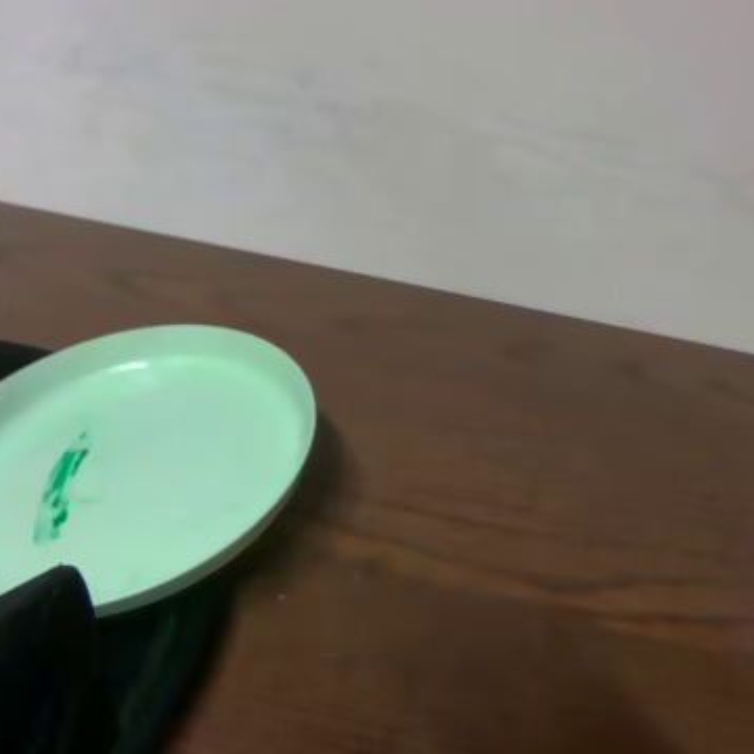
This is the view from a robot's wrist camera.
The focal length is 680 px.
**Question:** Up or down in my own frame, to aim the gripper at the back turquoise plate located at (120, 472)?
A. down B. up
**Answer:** A.

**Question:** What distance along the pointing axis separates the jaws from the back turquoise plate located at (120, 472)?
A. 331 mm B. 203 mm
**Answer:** B.

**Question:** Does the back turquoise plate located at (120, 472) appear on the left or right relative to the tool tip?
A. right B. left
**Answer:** B.

